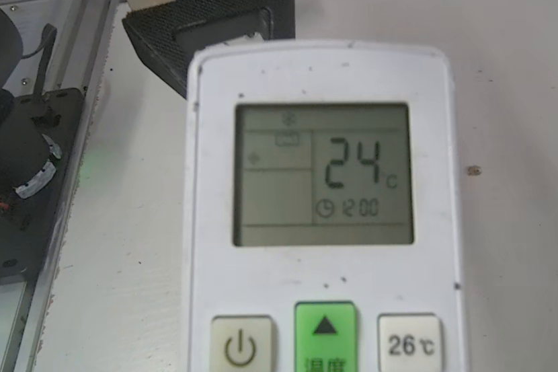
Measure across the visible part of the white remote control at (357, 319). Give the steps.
True size ≈ 5.2 cm
Edges: (183, 319), (464, 319)
Apparent size = 464 − 183 = 281 px
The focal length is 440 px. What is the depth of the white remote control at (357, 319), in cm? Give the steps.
Distance from the camera = focal length × true size / apparent size = 440 × 5.2 / 281 = 8.1 cm
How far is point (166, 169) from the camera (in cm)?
38.1
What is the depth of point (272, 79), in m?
0.09
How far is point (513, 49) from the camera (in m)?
0.43
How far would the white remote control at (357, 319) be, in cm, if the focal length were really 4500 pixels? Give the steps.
Distance from the camera = focal length × true size / apparent size = 4500 × 5.2 / 281 = 83.3 cm
